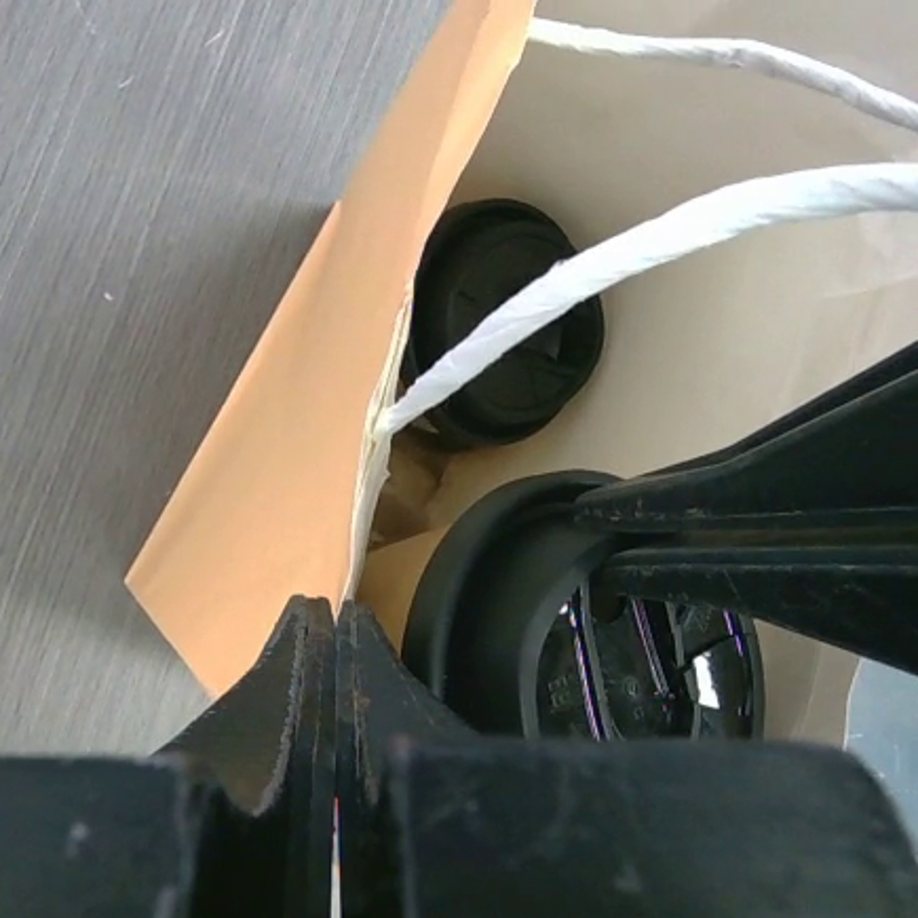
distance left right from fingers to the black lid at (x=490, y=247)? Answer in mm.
right by 54

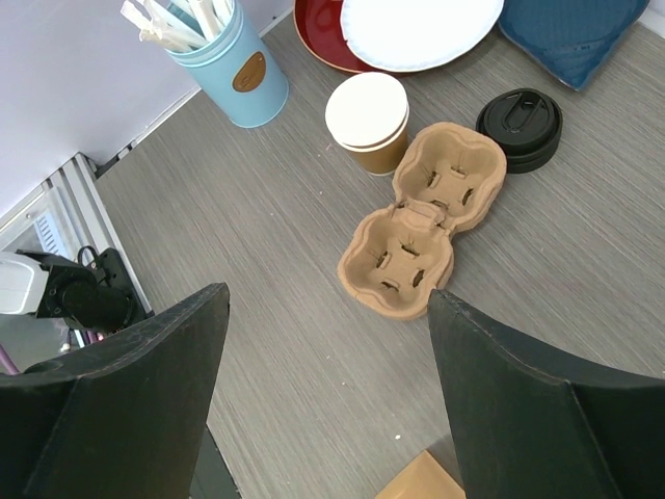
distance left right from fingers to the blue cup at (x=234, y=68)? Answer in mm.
left by 121

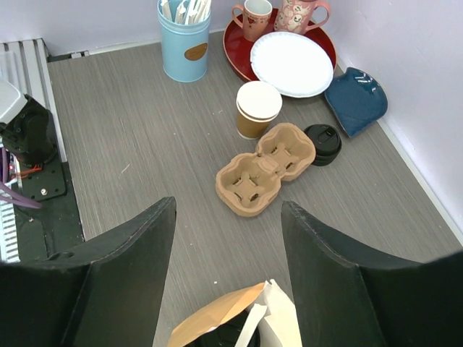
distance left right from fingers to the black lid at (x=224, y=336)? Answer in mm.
left by 7

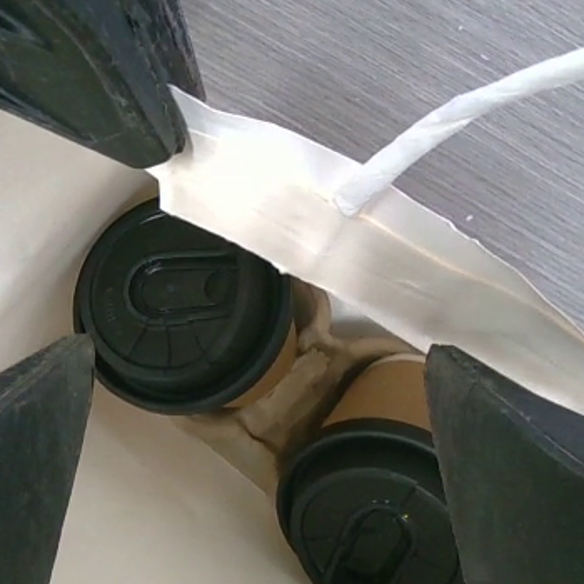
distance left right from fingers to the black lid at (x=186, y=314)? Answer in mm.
left by 27

